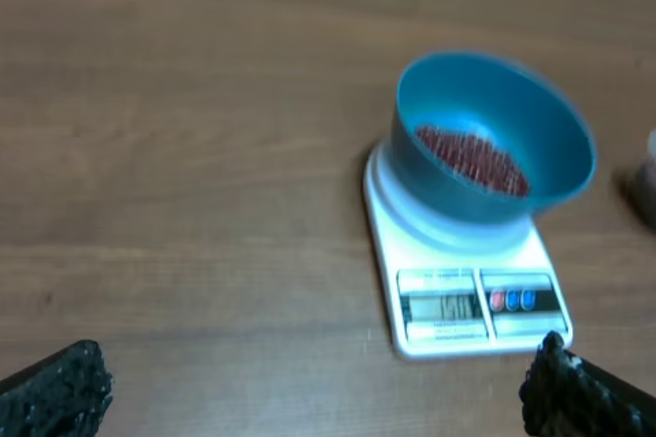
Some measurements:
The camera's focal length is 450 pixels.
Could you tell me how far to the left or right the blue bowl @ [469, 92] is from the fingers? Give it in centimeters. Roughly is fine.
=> Right by 14 centimetres.
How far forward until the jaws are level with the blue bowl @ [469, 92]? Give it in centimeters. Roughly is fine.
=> 36 centimetres.
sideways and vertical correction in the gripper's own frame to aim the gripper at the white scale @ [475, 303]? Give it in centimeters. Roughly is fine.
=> Right by 12 centimetres, down by 15 centimetres.
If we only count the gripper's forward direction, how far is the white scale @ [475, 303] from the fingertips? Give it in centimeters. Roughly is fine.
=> 21 centimetres.
